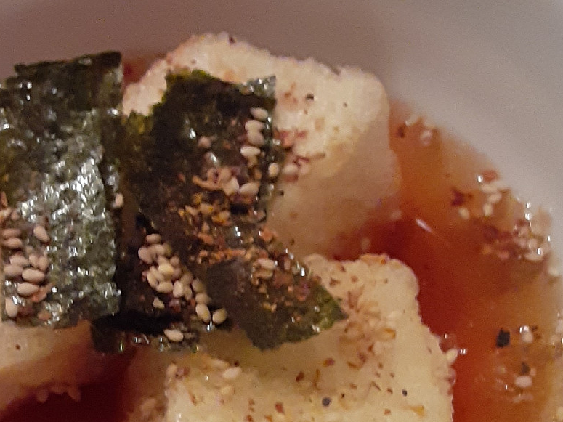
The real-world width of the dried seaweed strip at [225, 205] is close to 0.7 inches.
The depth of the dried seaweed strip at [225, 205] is 7.3 inches.
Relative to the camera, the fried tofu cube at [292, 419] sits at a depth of 7.1 inches.
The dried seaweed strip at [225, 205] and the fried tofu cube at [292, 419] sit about 1.2 inches from each other.
